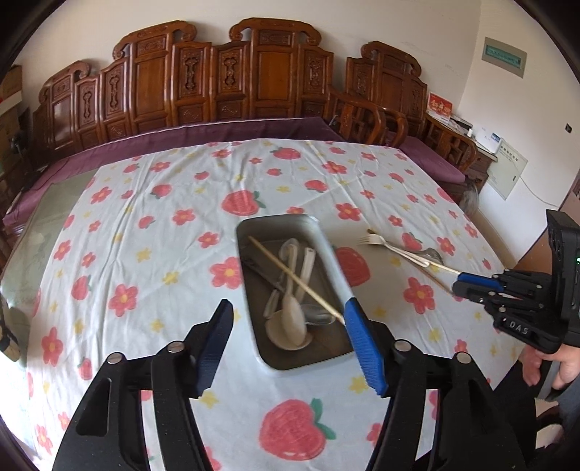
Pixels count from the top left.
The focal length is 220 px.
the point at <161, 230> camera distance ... 35.0 cm
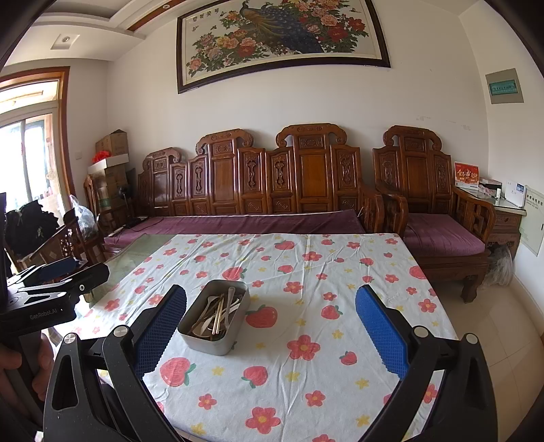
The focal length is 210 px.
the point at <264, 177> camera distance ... 154.3 cm
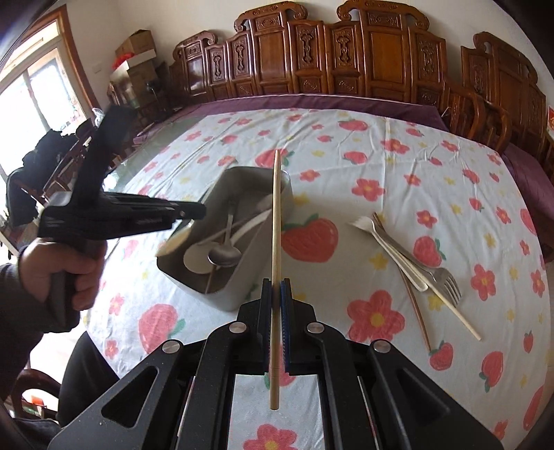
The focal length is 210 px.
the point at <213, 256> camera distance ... 26.0 cm
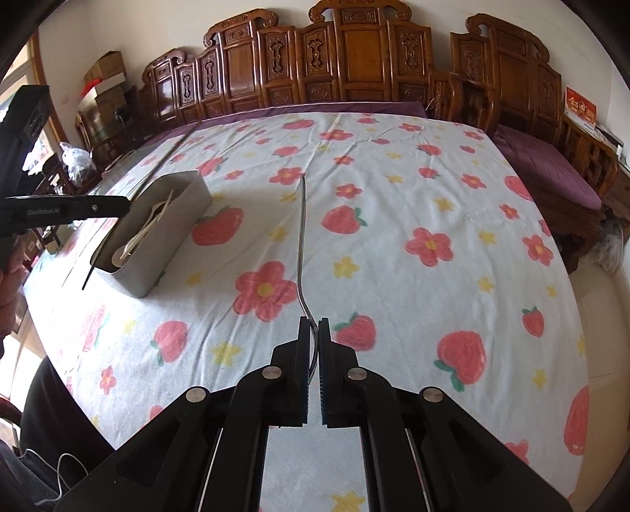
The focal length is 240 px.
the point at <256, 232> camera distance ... 29.3 cm
